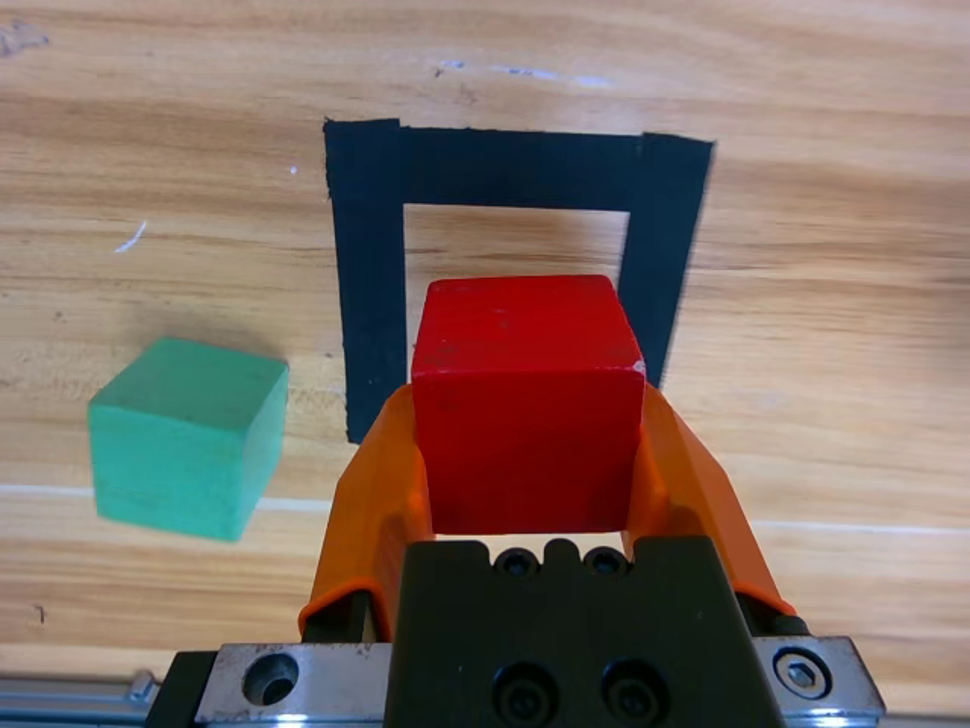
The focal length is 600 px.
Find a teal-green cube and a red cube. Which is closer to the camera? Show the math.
Teal-green cube: pixel (187, 425), depth ≈ 15.4 cm
Red cube: pixel (531, 372), depth ≈ 10.0 cm
Depths: 10.0 < 15.4
Closer: red cube
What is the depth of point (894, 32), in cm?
14.2
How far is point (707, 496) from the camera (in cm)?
9.5
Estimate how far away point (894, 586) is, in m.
0.234
